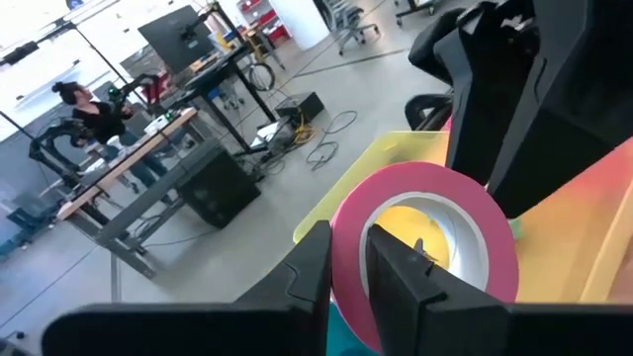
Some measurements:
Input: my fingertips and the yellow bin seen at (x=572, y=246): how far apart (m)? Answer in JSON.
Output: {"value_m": 0.225}
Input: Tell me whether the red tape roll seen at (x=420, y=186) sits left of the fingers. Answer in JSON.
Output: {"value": false}
